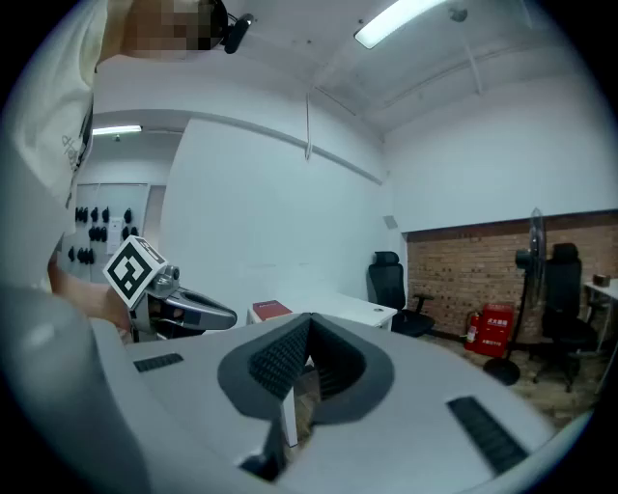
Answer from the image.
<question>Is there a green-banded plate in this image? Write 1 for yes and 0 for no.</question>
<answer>0</answer>
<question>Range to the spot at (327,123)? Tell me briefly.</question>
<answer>1330 mm from the camera.</answer>
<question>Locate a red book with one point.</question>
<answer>(270,310)</answer>
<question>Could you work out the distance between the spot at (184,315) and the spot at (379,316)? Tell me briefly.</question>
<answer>Looks like 897 mm.</answer>
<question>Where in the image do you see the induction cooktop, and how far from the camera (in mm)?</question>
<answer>I don't see the induction cooktop anywhere in the frame.</answer>
